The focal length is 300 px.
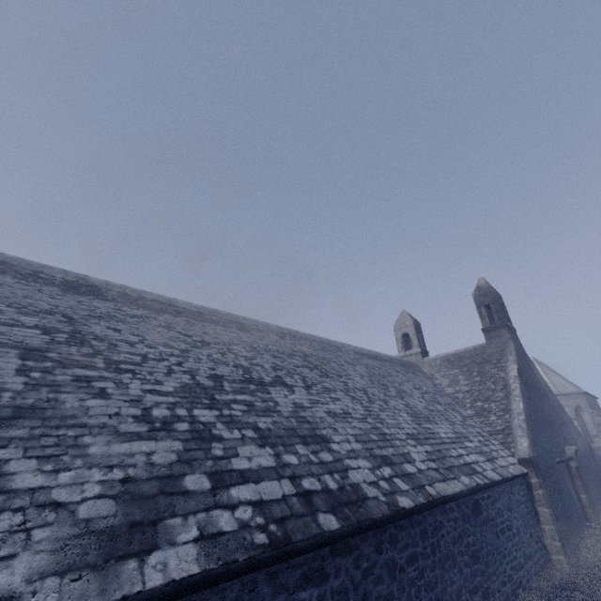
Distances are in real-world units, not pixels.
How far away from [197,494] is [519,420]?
13176 mm

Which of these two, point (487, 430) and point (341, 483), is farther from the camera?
point (487, 430)

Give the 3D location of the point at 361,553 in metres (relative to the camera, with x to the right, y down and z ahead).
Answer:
(0.93, 3.89, 4.61)

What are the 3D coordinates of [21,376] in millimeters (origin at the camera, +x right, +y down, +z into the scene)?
(-4202, 1137, 4520)

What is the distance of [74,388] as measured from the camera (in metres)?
4.73

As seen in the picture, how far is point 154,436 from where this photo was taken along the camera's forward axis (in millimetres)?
4438

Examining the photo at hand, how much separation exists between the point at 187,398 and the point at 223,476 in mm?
1902

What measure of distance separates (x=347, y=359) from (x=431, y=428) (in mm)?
4913

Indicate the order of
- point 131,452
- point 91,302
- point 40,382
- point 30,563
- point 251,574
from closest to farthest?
point 30,563 < point 251,574 < point 131,452 < point 40,382 < point 91,302

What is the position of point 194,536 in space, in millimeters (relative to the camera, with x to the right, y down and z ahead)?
(-1160, 2593, 3299)

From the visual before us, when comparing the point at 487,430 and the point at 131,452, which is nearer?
the point at 131,452

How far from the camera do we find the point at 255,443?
207 inches

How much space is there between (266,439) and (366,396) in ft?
17.8

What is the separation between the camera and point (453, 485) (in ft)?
22.7

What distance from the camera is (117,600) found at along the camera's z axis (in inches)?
99.3

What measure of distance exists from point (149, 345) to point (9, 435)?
375 centimetres

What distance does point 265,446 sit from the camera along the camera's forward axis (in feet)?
17.4

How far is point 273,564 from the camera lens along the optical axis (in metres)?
3.51

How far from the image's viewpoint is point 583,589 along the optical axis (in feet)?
25.3

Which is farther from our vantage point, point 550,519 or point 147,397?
point 550,519

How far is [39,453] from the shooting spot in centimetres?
346

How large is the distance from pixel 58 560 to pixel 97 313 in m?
6.36

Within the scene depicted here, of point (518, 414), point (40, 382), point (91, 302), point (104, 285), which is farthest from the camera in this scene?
point (518, 414)
